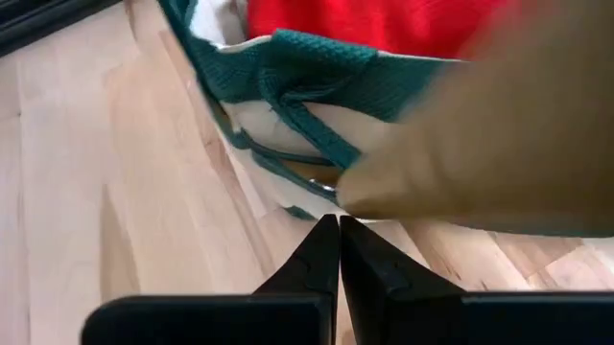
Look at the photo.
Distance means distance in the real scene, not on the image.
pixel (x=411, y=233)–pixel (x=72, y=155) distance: 304 mm.
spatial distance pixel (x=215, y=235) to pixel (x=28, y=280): 153 mm.
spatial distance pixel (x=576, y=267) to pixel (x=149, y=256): 283 mm.
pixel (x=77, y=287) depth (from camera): 230 mm.
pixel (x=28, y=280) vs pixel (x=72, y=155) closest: Pixel (x=28, y=280).
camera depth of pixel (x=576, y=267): 185 mm.
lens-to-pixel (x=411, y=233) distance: 208 mm.
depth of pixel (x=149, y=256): 231 mm.
